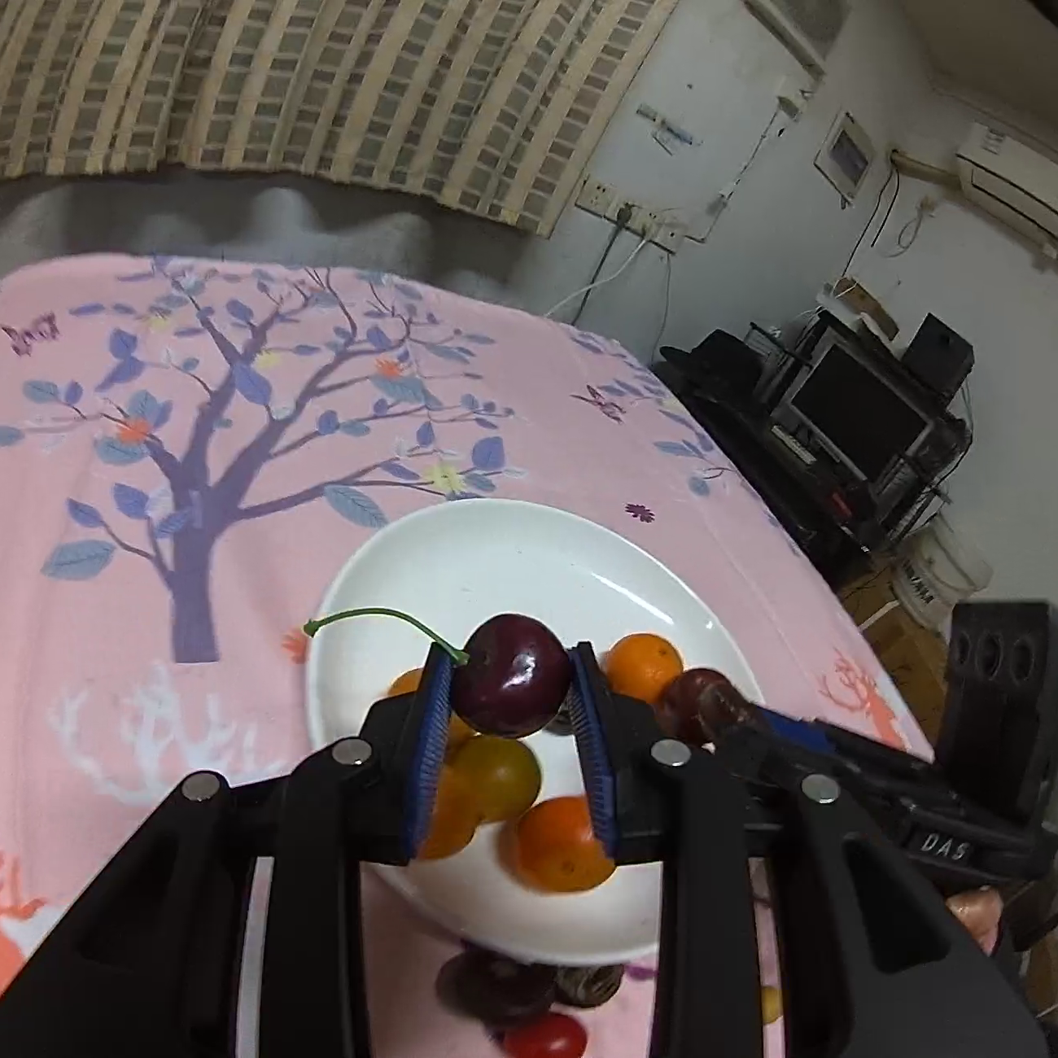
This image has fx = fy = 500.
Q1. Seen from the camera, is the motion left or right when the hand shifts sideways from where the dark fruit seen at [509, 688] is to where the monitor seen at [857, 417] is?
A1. right

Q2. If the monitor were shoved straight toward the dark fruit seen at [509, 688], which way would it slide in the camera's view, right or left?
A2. left

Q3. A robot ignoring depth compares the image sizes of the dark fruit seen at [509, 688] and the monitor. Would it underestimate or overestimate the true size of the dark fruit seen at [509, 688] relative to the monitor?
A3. overestimate

